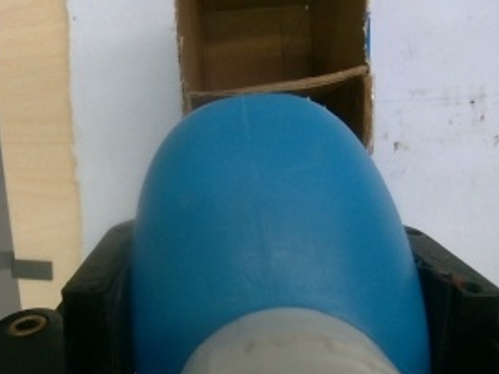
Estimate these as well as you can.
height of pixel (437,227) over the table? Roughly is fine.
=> 0 cm
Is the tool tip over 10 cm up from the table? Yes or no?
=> yes
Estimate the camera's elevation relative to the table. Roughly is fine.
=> 38 cm
